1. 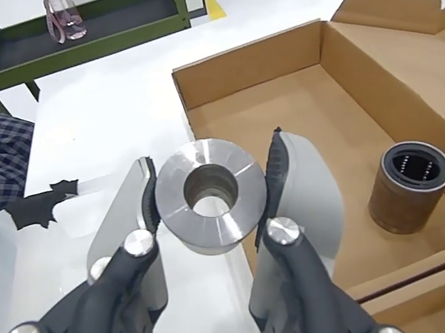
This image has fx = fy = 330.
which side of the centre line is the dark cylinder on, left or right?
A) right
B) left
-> A)
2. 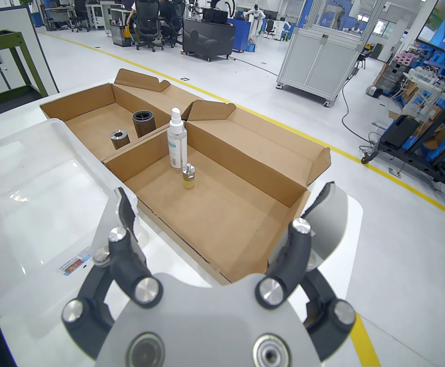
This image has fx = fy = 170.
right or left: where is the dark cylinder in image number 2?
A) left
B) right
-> A)
